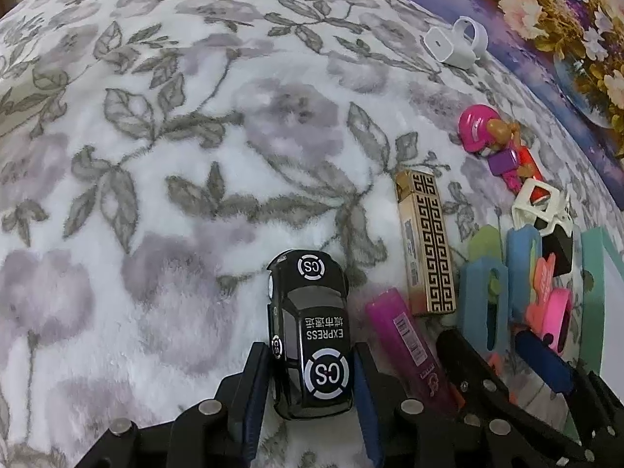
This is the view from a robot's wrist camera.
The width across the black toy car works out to 3.0 centimeters.
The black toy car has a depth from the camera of 11.6 centimeters.
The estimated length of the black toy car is 6.6 centimeters.
